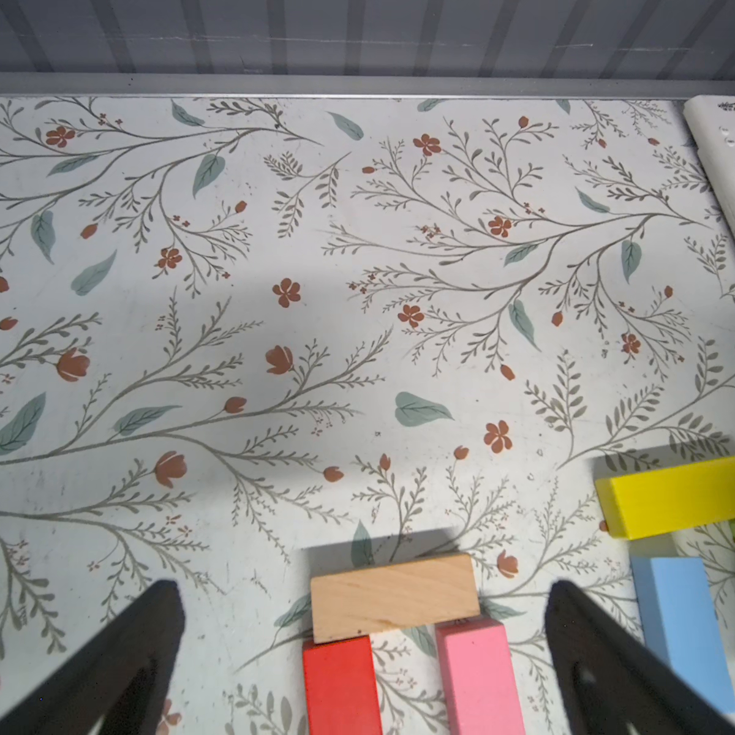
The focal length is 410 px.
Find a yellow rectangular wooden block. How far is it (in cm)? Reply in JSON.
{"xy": [368, 601], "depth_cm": 18.3}
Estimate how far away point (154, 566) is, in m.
0.191
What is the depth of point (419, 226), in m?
0.268
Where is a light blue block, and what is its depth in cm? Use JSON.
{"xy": [682, 634], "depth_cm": 19.3}
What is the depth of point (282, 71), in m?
0.328
